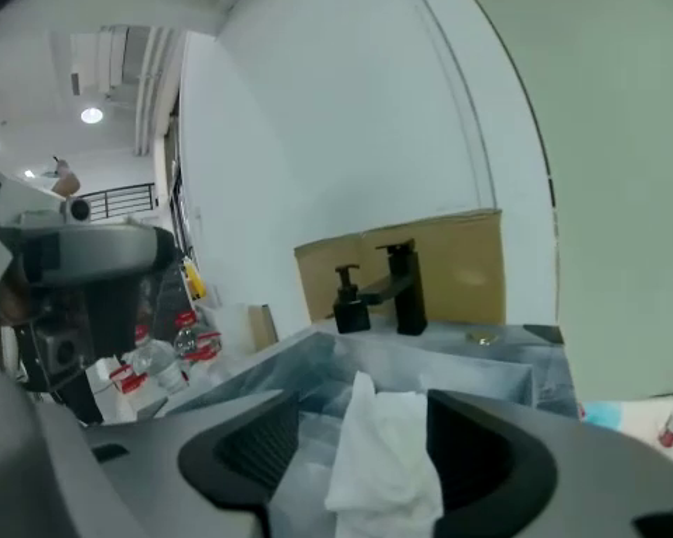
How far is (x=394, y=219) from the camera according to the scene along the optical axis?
459 mm

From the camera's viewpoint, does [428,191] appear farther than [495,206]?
Yes

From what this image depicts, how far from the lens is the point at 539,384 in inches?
5.91

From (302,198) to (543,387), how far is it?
0.710 m

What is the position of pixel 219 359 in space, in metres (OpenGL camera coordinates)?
(-0.472, -0.349, -0.745)

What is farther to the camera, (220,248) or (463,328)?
(220,248)

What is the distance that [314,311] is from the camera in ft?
2.341

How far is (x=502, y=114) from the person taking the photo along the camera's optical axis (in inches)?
9.87

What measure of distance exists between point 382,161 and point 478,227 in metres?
0.264

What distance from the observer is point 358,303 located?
403 millimetres

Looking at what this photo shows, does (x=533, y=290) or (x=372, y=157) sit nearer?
(x=533, y=290)

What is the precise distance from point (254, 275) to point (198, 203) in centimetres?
102.9

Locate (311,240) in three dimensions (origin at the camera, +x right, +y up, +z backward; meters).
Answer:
(-0.078, 0.092, -0.671)

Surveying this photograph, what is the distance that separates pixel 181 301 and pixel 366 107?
1.286m

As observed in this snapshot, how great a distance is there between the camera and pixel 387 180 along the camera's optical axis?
45.4cm

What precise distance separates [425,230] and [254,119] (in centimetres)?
85.6

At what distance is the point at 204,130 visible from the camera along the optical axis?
4.104 ft

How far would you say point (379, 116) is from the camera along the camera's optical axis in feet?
1.420

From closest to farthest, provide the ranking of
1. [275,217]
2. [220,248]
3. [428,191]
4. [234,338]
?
[428,191], [275,217], [234,338], [220,248]

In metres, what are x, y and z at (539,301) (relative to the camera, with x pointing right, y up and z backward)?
(0.345, -0.050, -0.265)

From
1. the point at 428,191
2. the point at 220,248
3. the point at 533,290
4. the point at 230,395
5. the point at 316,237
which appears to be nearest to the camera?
the point at 533,290

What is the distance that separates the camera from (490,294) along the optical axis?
31.6 centimetres

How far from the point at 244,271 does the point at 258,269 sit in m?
0.177
